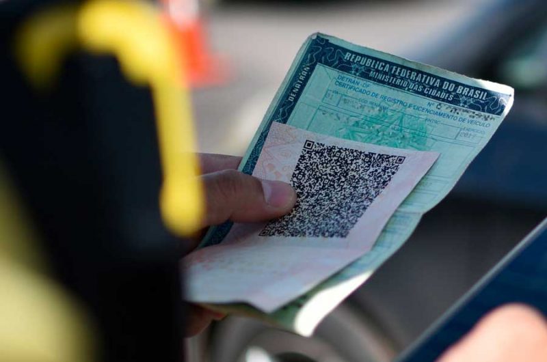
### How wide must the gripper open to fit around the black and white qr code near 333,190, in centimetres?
About 4.3 centimetres.

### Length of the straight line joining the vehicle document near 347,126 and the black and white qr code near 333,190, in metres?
That's roughly 0.040 metres.

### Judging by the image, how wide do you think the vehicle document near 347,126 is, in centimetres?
9.0 centimetres wide.

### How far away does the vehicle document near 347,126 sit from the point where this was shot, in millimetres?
Somewhere near 639 millimetres.

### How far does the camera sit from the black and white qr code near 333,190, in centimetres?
61.6 centimetres, roughly.

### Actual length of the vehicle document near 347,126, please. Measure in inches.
I make the vehicle document near 347,126 about 6.1 inches.

